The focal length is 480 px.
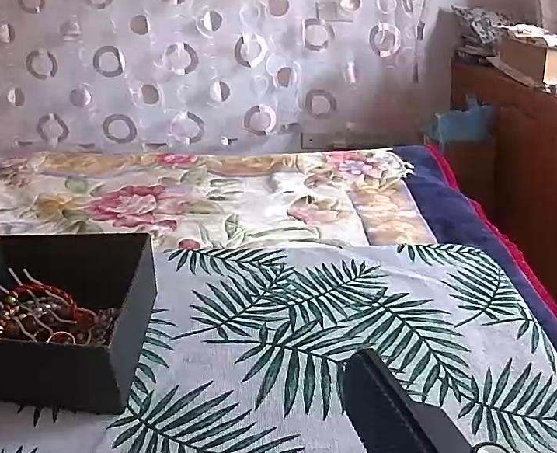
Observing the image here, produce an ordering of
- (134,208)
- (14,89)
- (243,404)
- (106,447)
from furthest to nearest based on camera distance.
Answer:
(14,89), (134,208), (243,404), (106,447)

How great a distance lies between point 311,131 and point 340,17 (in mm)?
540

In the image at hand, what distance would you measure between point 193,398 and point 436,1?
7.143ft

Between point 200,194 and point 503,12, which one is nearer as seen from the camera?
point 200,194

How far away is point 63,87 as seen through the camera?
1.970m

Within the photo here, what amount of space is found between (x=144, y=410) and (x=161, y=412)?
1.1 cm

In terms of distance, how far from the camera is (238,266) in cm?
40.7

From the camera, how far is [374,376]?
0.100m

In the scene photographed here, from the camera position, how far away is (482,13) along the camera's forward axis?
1.880 m

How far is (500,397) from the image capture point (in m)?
0.271

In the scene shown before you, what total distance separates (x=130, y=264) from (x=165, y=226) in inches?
29.50

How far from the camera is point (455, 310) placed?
13.84 inches

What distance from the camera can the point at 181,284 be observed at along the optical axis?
0.383m

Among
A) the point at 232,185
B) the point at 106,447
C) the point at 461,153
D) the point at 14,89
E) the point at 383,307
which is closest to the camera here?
the point at 106,447

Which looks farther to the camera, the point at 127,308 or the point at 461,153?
the point at 461,153

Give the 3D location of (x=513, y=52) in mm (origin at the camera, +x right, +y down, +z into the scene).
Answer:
(947, -639, 1607)

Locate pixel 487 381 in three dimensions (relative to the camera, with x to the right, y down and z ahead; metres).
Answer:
(0.143, 0.098, 0.284)

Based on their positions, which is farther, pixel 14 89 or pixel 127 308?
pixel 14 89

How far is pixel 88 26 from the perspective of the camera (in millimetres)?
1865

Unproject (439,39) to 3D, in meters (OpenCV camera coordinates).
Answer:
(0.795, -0.843, 2.036)

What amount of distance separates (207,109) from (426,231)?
1337 mm

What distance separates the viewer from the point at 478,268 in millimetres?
402

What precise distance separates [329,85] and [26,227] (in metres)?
1.488
